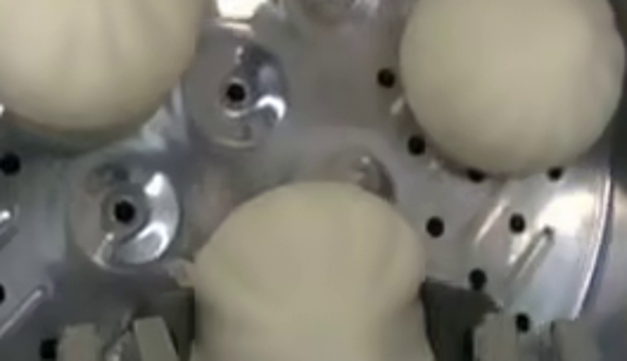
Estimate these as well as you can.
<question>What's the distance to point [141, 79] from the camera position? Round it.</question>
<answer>20 cm.</answer>
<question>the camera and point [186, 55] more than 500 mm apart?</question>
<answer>No.</answer>
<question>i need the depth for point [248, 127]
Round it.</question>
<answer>25 cm.</answer>
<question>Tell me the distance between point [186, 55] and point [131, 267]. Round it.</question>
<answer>7 cm.</answer>
